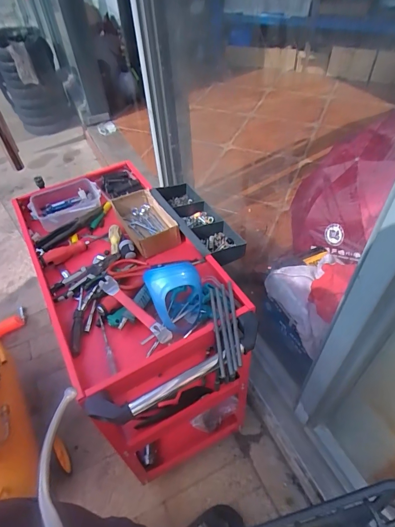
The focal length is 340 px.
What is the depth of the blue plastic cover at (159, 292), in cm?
66.8
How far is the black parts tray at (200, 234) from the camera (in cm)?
89.9
